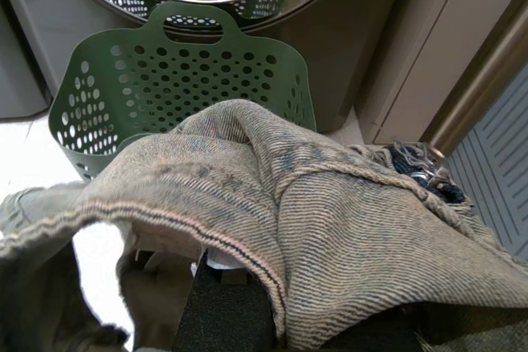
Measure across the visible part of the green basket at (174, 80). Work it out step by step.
True size ≈ 39.1 cm
Edges: (51, 107), (299, 53)
Apparent size = √((299 - 51)² + (107 - 53)²) = 254 px
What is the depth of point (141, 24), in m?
0.674
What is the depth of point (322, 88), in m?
0.820
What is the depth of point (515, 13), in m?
0.653
